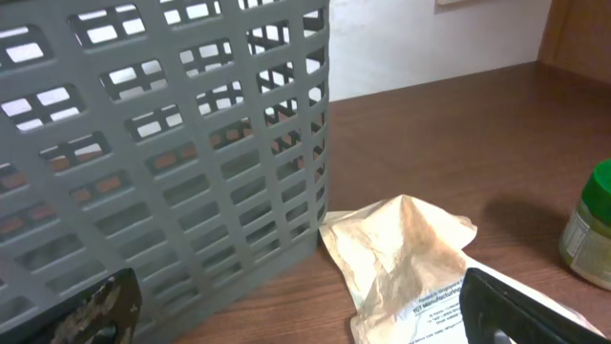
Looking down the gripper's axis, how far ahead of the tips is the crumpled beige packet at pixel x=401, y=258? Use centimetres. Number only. 12.7
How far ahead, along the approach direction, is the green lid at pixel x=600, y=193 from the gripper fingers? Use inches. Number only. 4.8
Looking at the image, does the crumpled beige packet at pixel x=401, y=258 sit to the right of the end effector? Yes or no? yes
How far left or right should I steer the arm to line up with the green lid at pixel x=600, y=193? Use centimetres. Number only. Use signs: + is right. 21.0
